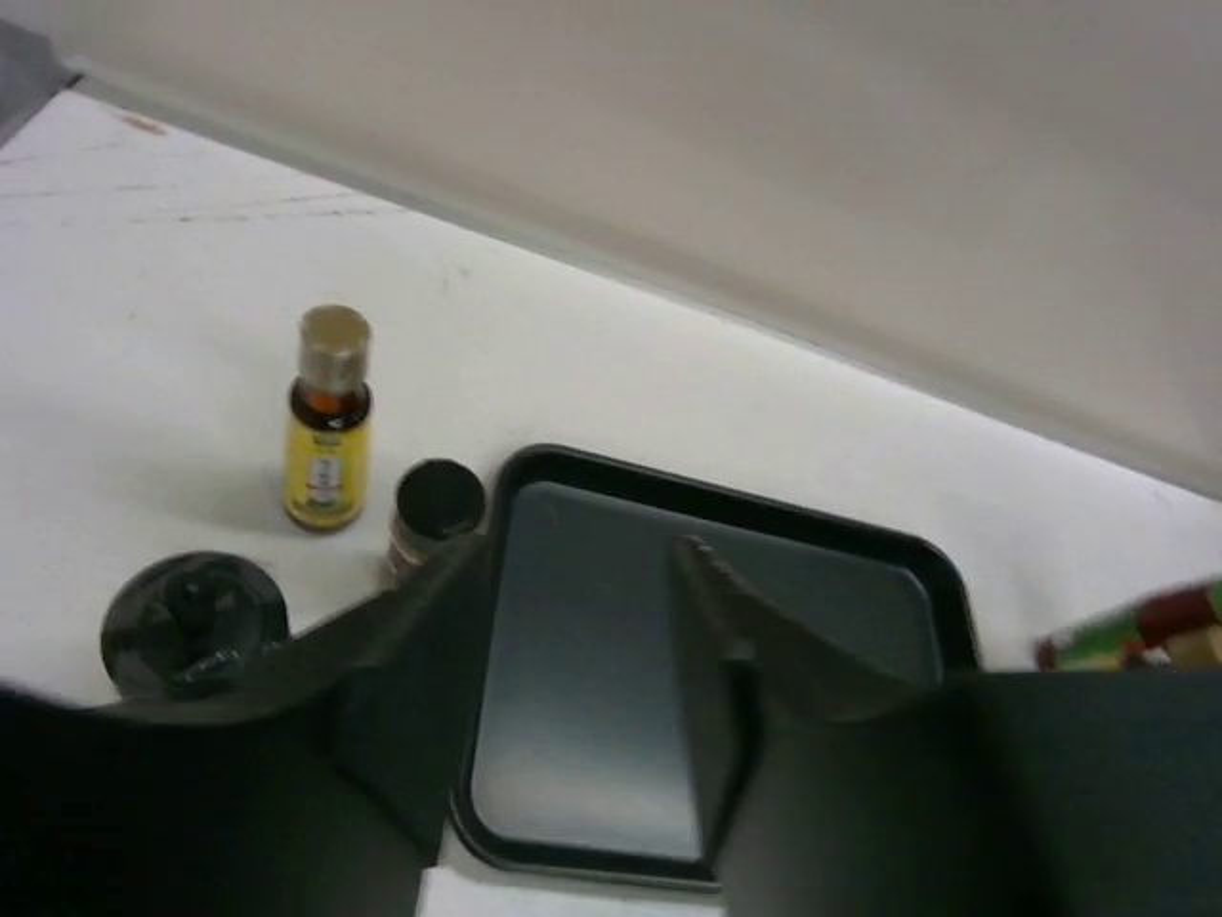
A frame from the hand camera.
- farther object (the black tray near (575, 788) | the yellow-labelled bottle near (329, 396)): black tray
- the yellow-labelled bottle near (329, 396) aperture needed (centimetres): 3.4
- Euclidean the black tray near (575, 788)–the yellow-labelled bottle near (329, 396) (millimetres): 235
